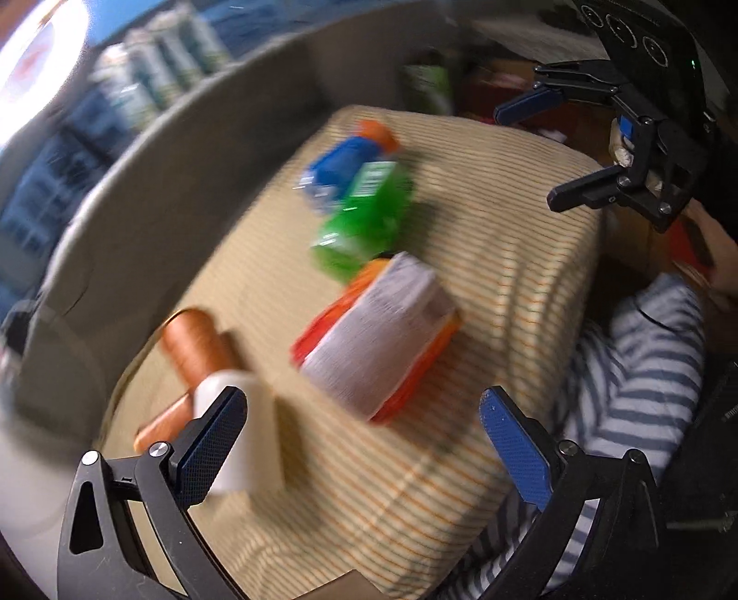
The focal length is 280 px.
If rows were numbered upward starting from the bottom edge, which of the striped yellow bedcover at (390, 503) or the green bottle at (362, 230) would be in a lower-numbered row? The striped yellow bedcover.
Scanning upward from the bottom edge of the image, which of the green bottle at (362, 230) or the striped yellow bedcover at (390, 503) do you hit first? The striped yellow bedcover.
